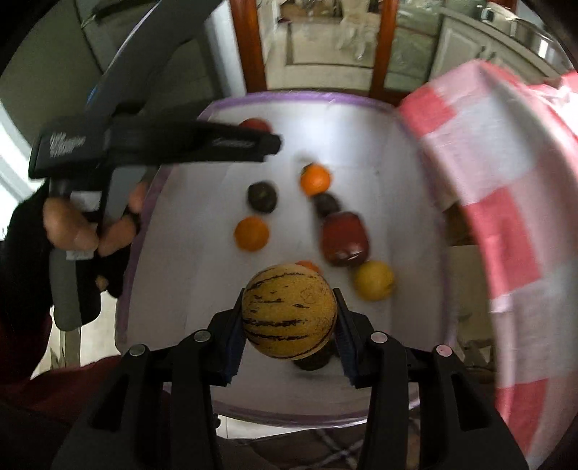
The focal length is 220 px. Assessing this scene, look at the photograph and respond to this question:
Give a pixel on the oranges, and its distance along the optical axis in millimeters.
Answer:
(251,233), 246 millimeters

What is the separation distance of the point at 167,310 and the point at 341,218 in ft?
0.689

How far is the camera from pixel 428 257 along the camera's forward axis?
0.163 meters

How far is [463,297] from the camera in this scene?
1.995 feet

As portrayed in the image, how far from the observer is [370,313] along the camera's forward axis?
0.746ft

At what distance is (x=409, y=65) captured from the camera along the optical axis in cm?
88.8

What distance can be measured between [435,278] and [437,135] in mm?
107

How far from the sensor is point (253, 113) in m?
0.258

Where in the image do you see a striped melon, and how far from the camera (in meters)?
[289,310], 0.089 meters

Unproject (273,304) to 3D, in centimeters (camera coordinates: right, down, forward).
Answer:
(-0.7, 2.7, 9.1)

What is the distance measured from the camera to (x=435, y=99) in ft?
0.361

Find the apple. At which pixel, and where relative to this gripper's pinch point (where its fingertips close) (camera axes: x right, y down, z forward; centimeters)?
(344, 238), offset (5.3, -3.8, 9.0)

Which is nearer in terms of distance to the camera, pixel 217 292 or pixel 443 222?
pixel 443 222

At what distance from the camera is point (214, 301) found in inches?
9.61

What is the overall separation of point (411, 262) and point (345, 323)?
14.2 cm

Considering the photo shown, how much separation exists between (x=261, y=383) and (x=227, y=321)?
0.527 ft

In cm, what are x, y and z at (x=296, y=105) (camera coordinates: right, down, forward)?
(0.7, -17.3, 24.8)

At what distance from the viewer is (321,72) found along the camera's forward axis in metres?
1.386

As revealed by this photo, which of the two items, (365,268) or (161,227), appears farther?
(365,268)

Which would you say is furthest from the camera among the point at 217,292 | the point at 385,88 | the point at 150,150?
the point at 385,88
